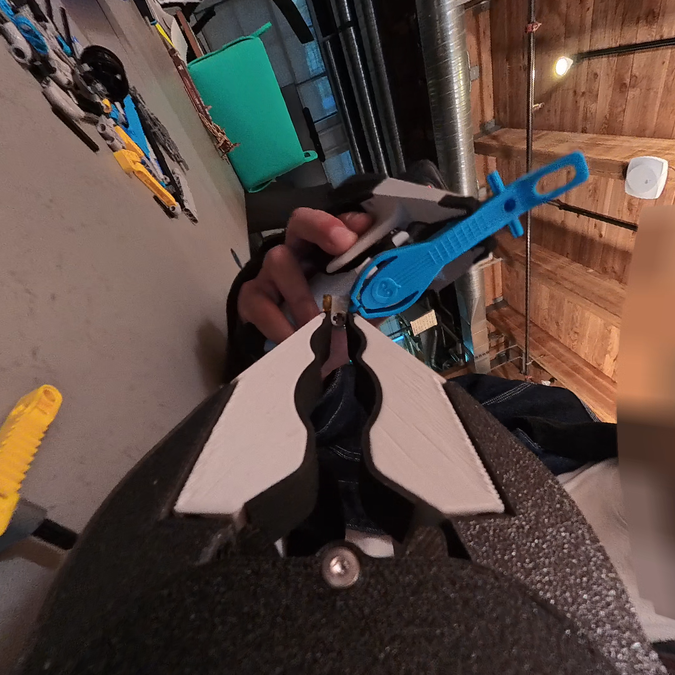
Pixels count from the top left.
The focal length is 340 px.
depth check: the yellow toothed beam @ [7, 465] beyond the spot at pixel [316, 281]? True or false?

false

depth check: the beige table @ [73, 251] beyond the gold pin @ [328, 302]? True or false?

true

depth check: the spot at pixel [534, 149] beyond the spot at pixel [104, 373]? True or false?

true

depth check: the spot at pixel [261, 373] beyond the spot at pixel [184, 316]? True or false?

false

depth check: the spot at pixel [335, 351] beyond the spot at pixel [243, 487]? True or false?

true

